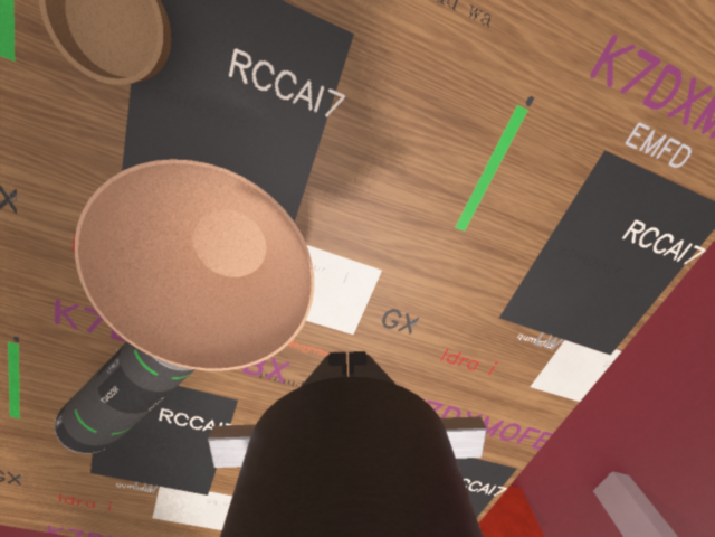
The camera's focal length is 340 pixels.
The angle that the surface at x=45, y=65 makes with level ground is 0°.
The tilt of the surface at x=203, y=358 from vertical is 18°.
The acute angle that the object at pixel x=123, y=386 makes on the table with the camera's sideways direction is 43°.
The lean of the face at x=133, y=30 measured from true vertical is 90°.
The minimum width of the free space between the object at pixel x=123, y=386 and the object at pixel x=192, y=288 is 0.015 metres.
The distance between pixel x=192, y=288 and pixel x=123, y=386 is 0.088 metres.
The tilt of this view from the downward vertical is 24°.
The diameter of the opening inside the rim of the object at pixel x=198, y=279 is 0.135 metres.
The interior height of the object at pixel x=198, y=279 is 0.061 metres.
